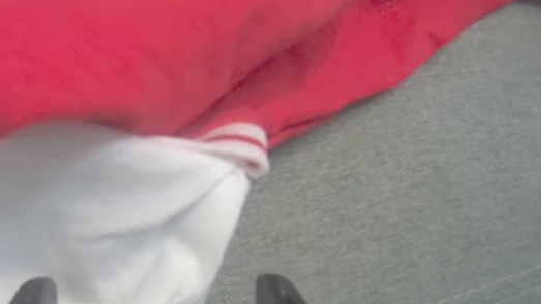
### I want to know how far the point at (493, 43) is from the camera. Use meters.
0.201 m

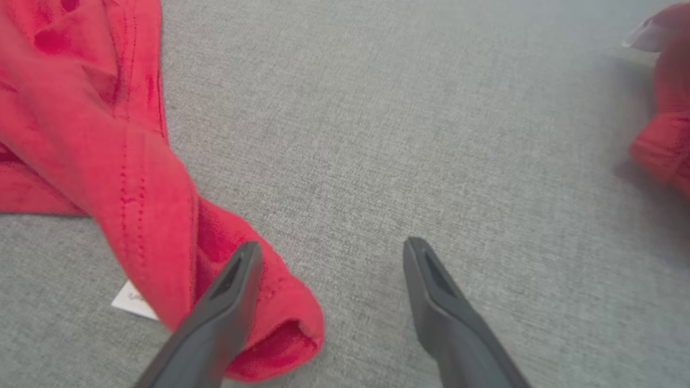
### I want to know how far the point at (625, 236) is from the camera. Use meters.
0.127 m

